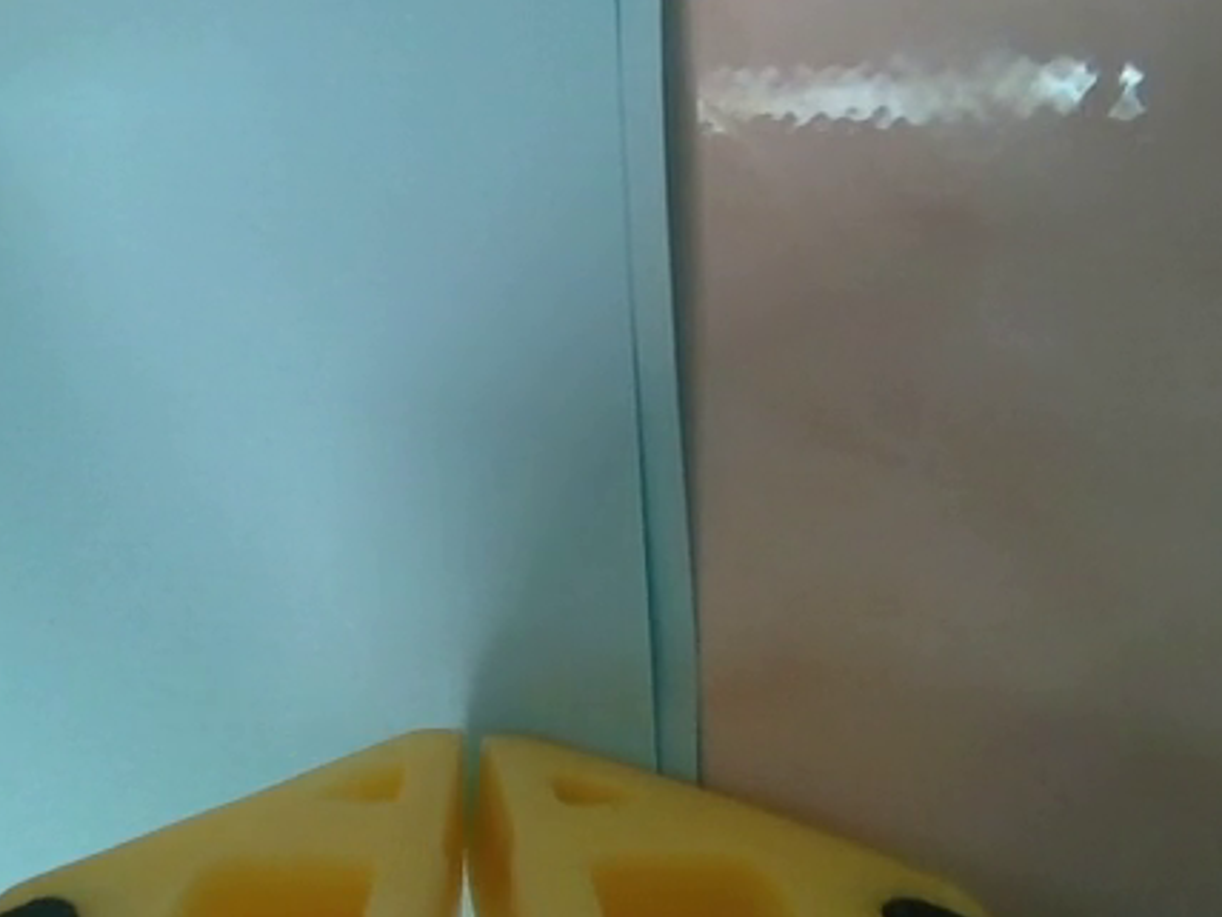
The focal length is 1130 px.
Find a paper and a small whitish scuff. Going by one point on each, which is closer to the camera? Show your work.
Paper: pixel (272, 347), depth ≈ 9.5 cm
Small whitish scuff: pixel (1009, 87), depth ≈ 5.9 cm
Depths: 5.9 < 9.5
Answer: small whitish scuff
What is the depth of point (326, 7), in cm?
8.4
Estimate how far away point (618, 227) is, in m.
0.07
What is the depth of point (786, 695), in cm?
7.4
